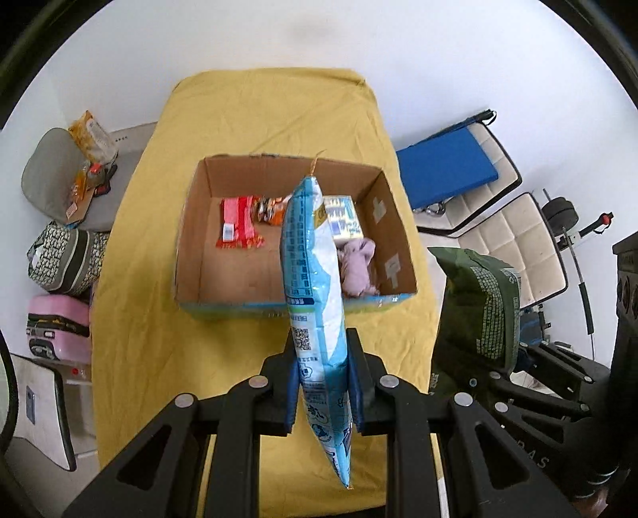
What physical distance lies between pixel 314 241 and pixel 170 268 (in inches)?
16.36

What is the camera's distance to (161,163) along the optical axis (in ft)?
1.559

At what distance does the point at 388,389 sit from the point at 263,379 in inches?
1.71

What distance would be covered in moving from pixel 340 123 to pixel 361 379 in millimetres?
698

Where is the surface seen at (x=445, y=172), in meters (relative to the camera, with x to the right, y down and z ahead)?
(0.513, -0.376, 0.860)

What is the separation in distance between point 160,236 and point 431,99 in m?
1.051

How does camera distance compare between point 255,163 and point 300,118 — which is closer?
point 255,163

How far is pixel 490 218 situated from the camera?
0.796 metres

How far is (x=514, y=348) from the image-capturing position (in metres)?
0.109

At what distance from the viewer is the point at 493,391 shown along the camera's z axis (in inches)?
4.06

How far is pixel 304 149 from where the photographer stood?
559 millimetres

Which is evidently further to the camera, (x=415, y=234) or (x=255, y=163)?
(x=415, y=234)

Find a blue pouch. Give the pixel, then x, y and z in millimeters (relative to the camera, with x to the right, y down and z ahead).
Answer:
(315, 287), at (-2, 8, 85)

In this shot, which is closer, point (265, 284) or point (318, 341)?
point (318, 341)

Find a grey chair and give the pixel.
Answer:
[48,171]

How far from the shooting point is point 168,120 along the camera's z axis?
53.1 cm

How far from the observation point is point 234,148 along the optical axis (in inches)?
20.71

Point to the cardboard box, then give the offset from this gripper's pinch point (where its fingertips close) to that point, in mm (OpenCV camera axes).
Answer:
(199, 243), offset (-206, -71, 256)

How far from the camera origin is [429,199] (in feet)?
2.935

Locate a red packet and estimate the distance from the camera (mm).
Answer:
(237, 223), 432 mm

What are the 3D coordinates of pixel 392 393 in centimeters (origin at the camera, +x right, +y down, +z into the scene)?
(2.4, 4.2, 7.0)
